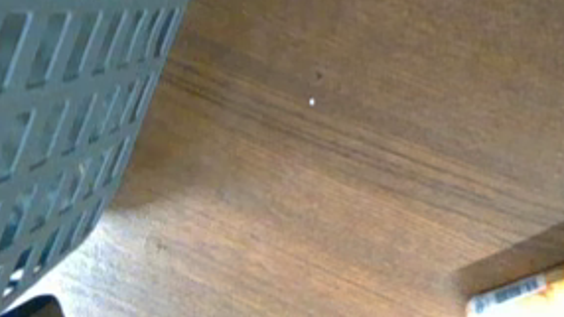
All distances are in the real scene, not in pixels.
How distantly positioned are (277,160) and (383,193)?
66 mm

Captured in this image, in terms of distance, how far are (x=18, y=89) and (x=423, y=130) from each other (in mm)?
216

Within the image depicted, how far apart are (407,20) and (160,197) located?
183 mm

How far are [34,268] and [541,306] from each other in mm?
256

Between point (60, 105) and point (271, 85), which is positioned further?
point (271, 85)

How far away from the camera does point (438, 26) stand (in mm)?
348

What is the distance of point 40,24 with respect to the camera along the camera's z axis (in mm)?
212

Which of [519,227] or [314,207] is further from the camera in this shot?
[314,207]

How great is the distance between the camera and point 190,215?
1.332ft

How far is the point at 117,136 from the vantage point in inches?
14.07

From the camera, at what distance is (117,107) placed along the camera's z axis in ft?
1.087

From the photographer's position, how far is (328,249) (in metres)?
0.388

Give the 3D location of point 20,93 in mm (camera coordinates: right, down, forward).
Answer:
(-83, -22, 223)

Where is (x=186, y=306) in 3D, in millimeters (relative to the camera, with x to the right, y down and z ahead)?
(-56, 90, 418)

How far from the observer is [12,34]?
20.3 cm

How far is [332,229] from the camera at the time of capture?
0.385 metres

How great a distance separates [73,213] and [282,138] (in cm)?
11.7

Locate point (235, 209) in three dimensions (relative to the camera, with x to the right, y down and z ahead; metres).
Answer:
(-0.026, 0.030, 0.398)

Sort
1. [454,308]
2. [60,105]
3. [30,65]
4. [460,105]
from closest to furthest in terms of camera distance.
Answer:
1. [30,65]
2. [60,105]
3. [460,105]
4. [454,308]

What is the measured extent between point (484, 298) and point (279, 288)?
0.402 ft

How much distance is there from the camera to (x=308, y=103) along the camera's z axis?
375 millimetres

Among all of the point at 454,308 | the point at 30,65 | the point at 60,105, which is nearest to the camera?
the point at 30,65

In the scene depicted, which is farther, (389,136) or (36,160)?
(389,136)
